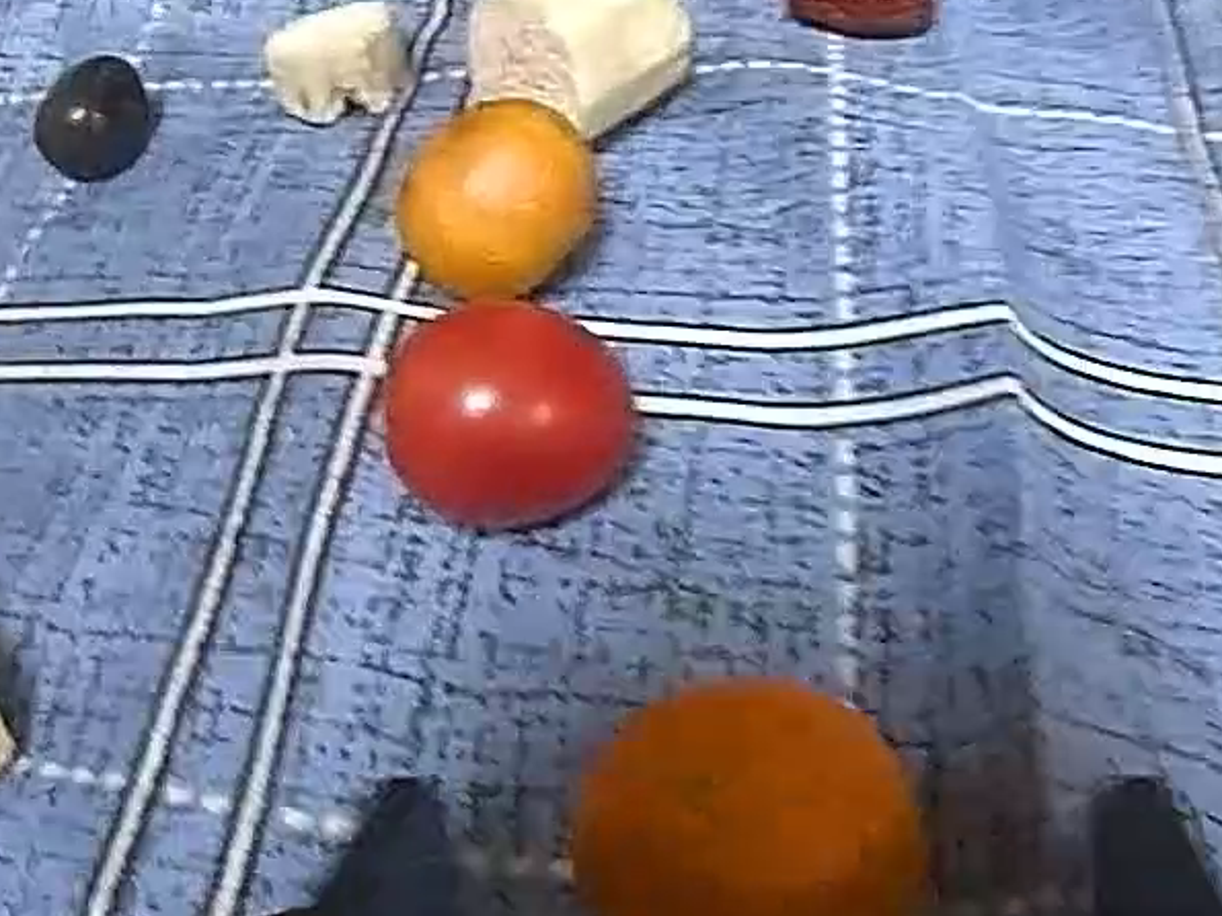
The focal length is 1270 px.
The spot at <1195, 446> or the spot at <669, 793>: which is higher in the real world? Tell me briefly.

The one that's higher is the spot at <669, 793>.

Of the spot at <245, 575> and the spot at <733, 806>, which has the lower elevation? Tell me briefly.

Of the spot at <245, 575> and the spot at <733, 806>, the spot at <245, 575> is lower.

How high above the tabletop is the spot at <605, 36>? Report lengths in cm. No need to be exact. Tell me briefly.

The spot at <605, 36> is 2cm above the tabletop.

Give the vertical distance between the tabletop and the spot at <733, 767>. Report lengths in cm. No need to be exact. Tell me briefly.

Measured up from the tabletop, the spot at <733, 767> is at 3cm.

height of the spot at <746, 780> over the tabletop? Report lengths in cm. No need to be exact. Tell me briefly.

Measured up from the tabletop, the spot at <746, 780> is at 3cm.

